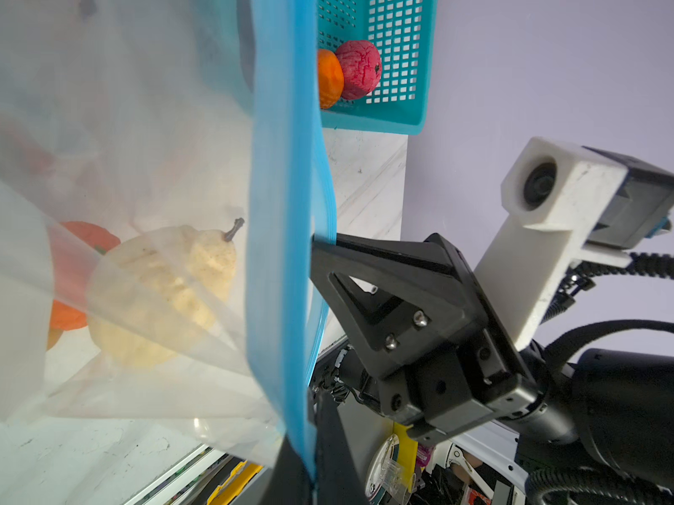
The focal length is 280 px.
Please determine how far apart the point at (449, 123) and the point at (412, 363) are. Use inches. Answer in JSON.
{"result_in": 25.0}

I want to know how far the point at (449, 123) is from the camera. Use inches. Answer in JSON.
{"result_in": 25.9}

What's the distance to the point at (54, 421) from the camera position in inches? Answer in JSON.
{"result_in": 8.9}

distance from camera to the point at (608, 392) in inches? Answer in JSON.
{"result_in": 6.1}

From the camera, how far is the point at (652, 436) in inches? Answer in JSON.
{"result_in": 5.6}

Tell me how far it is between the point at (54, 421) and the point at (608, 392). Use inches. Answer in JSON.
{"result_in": 15.3}

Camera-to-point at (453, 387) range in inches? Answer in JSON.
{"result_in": 5.5}

